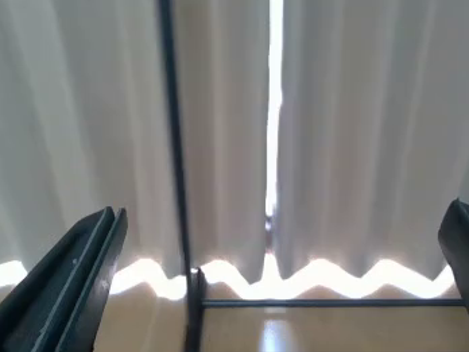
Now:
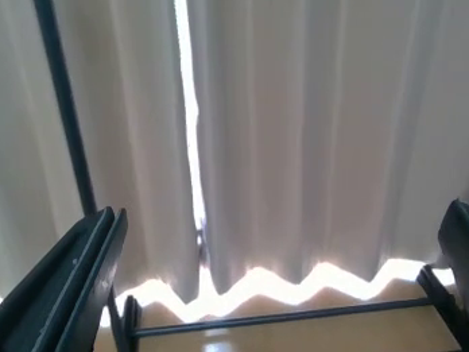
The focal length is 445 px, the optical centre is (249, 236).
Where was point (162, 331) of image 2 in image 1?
[228, 303]
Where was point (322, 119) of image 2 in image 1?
[398, 114]
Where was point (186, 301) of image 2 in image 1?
[250, 282]
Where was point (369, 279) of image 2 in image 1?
[432, 280]
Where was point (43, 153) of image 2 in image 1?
[138, 131]
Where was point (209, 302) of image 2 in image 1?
[272, 286]
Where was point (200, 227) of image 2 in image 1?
[270, 213]
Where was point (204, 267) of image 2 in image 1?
[269, 252]
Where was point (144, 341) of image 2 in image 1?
[211, 311]
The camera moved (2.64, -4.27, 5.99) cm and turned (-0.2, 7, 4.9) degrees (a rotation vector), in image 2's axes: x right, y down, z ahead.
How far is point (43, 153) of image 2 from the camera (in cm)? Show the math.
In image 1: (138, 131)
Lens distortion: small
With the camera's turn undone = (138, 131) rotated by (0.2, -7, -4.9) degrees = (69, 138)
Disparity in x = 69 - 43 = 26 px
Pixels from centre = 69 - 249 = -180 px
Depth = (focal length * move right - pixels from centre * move ahead) / disparity = (445 * 2.64 - (-180) * 5.99) / 26 = (1174.8 - (-1078.2)) / 26 = 2253 / 26 = 86.7 cm
